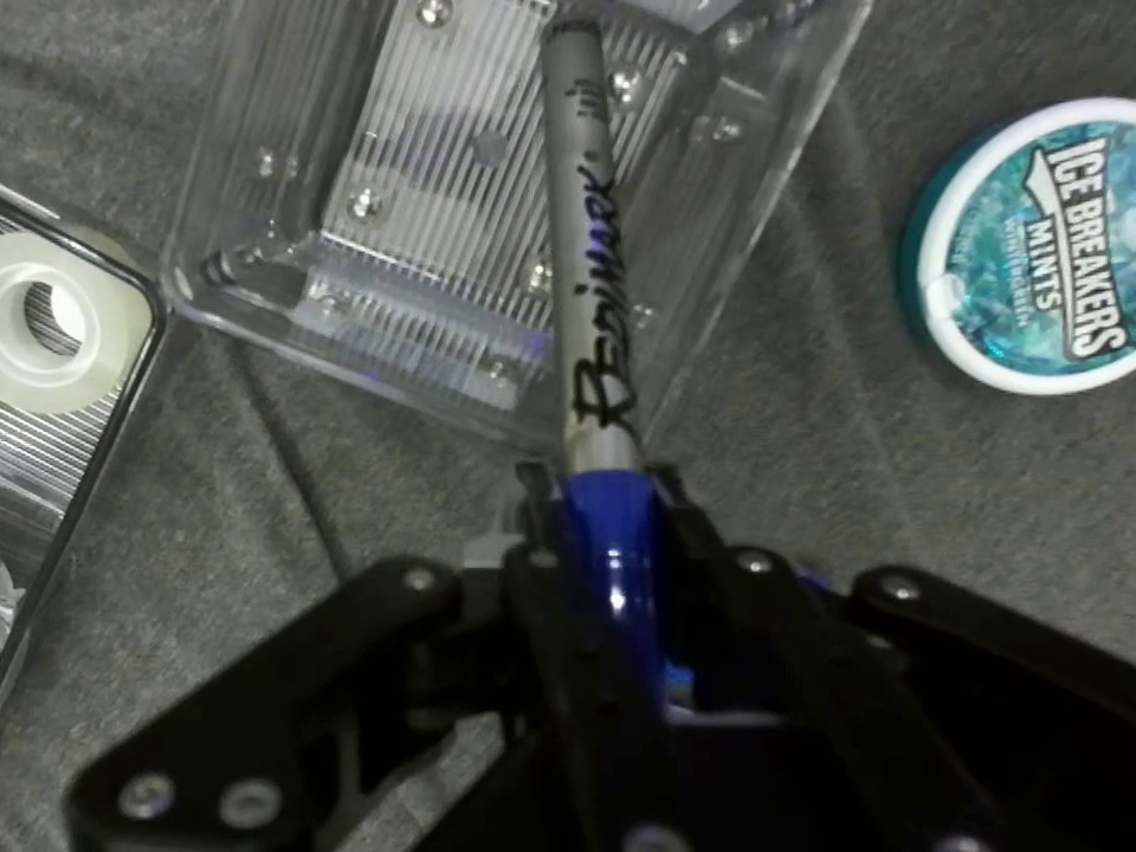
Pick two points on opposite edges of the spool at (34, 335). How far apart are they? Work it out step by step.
Physical size ≈ 5.0 cm
Edge pixels: (2, 401), (75, 256)
Size in pixels = √((75 − 2)² + (401 − 256)²) = 162 px
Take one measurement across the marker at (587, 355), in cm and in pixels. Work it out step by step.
Physical size ≈ 1.4 cm
Edge pixels: (558, 359), (630, 351)
Size in pixels = √((630 − 558)² + (359 − 351)²) = 72 px
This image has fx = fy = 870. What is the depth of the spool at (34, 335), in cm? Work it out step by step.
Depth = focal length × physical size ÷ size in pixels = 870 × 5.0 ÷ 162 = 26.9 cm
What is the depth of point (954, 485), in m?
0.27
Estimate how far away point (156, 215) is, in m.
0.26
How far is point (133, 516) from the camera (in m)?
0.29
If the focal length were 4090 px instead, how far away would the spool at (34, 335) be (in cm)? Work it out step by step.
Depth = focal length × physical size ÷ size in pixels = 4090 × 5.0 ÷ 162 = 126.2 cm
